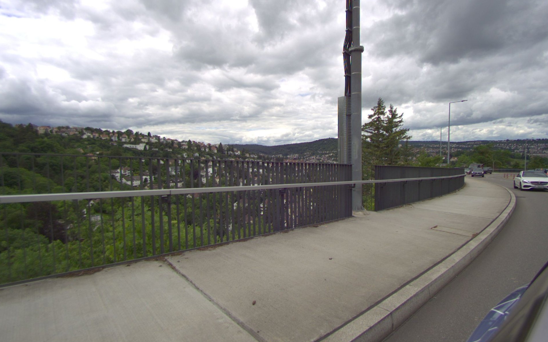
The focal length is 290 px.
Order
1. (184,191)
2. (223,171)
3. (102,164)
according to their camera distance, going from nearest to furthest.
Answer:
(102,164), (184,191), (223,171)

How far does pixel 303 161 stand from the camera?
5790 millimetres

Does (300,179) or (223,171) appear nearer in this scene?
(223,171)

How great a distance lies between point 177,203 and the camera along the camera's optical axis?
409 centimetres

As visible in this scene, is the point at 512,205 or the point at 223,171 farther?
the point at 512,205

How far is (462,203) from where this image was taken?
10.6 metres

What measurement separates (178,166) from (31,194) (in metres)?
1.60

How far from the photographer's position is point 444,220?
7167 mm

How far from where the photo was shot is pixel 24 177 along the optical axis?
9.50ft

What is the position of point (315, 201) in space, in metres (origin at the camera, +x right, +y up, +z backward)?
(0.90, -0.63, -6.17)

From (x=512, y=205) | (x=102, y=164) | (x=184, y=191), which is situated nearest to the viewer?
(x=102, y=164)

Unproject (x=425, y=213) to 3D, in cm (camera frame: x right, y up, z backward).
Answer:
(428, -115, -817)

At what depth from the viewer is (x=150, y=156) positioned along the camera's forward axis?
3729 mm

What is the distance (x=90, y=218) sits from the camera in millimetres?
11161

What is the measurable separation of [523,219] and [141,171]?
418 inches

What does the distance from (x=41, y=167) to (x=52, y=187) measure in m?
0.31

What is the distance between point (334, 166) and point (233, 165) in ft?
9.34

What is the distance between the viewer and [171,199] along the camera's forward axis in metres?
3.92

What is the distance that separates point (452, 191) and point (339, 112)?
10.8 m

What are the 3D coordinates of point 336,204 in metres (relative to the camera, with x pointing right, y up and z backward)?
(1.46, -0.74, -6.69)

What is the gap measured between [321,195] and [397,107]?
36.6 meters

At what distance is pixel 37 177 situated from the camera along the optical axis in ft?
9.70
